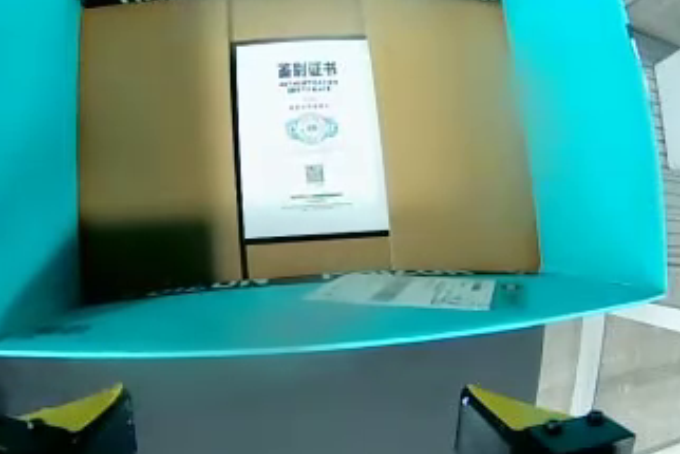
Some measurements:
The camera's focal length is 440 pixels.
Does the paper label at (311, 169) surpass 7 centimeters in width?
yes
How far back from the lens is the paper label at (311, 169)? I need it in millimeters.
343 millimeters
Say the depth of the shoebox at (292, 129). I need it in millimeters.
343 millimeters
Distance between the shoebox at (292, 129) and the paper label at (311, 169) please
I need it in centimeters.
3.6 centimeters
